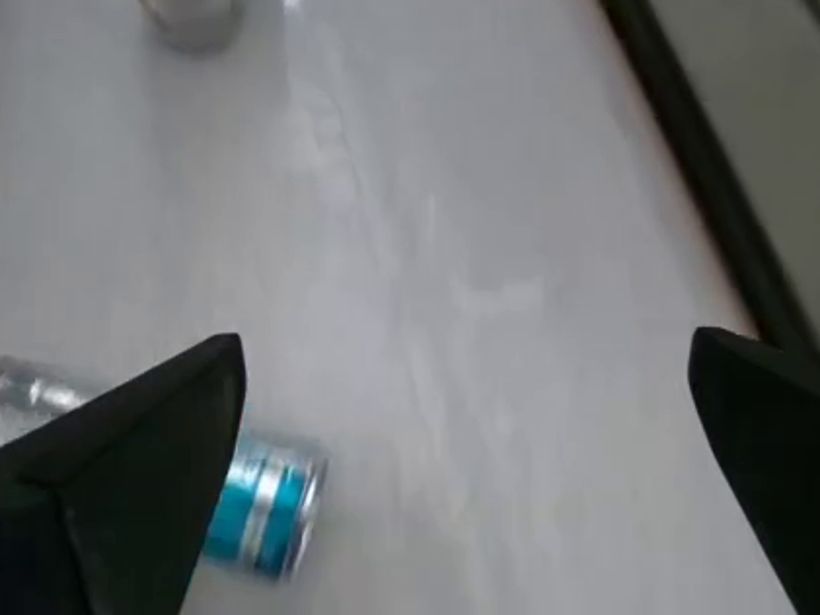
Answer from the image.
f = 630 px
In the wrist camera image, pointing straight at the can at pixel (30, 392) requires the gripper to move down.
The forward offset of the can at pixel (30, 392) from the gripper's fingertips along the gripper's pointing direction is 104 millimetres.
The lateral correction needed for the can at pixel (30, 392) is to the left.
